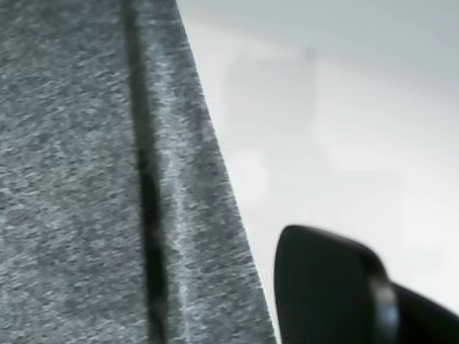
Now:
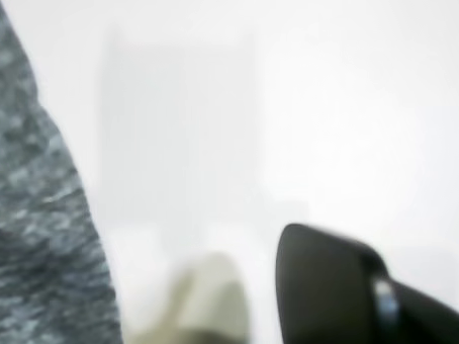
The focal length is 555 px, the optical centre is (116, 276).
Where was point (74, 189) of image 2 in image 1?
out of view
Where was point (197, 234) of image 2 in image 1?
out of view
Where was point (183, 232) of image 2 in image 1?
out of view
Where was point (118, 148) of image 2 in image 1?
out of view
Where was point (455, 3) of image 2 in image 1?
out of view
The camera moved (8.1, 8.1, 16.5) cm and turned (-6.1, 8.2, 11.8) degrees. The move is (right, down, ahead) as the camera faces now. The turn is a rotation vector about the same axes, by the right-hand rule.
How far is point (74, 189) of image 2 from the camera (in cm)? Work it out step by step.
In image 1: out of view, so can't triangulate
Estimated depth ≈ 12.0 cm
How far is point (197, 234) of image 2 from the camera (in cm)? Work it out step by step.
In image 1: out of view, so can't triangulate
Estimated depth ≈ 12.4 cm
